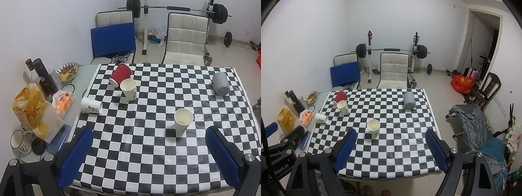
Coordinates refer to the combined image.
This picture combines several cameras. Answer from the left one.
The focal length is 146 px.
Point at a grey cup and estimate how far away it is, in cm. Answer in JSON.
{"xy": [220, 83], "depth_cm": 67.5}
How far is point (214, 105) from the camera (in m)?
0.66
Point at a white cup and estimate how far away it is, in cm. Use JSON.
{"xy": [91, 106], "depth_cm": 60.3}
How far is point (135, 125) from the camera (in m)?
0.60
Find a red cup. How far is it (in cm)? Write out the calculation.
Pixel: (120, 73)
Edge pixels: (112, 85), (128, 66)
Apparent span = √((128 - 112)² + (85 - 66)²) = 25 px
Real span ≈ 12.6 cm
Depth = focal length × real span / apparent span = 146 × 12.6 / 25 = 73.6 cm
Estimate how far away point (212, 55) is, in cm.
219.4
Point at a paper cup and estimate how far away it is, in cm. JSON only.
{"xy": [183, 122], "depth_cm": 52.8}
